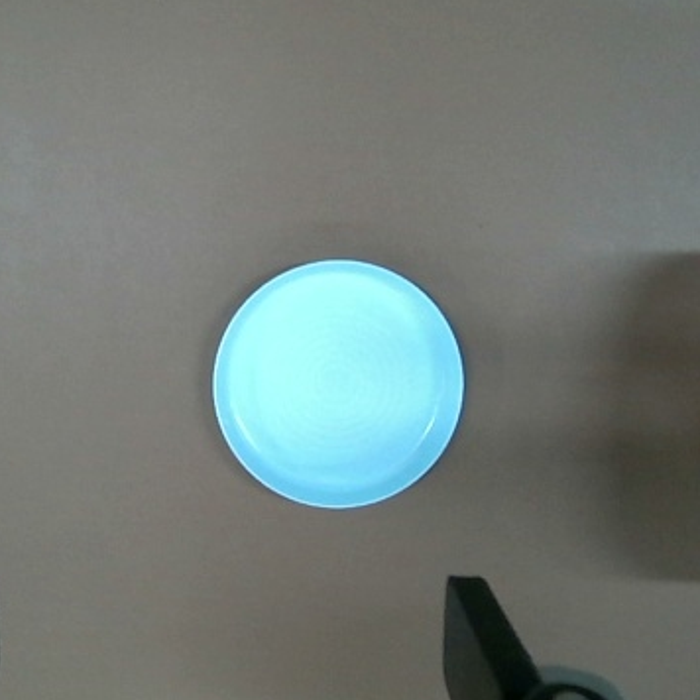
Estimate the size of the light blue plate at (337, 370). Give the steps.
Real span ≈ 18.6 cm
Opposite edges: (215, 383), (463, 383)
Span in pixels = 463 - 215 = 248 px
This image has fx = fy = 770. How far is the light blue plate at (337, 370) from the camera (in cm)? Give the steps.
Depth = focal length · real span / span in pixels = 770 · 18.6 / 248 = 57.8 cm
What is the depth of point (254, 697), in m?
0.61
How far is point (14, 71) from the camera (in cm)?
56.8
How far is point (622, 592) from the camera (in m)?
0.60
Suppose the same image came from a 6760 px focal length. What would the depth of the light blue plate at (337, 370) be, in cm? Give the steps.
Depth = focal length · real span / span in pixels = 6760 · 18.6 / 248 = 507.0 cm
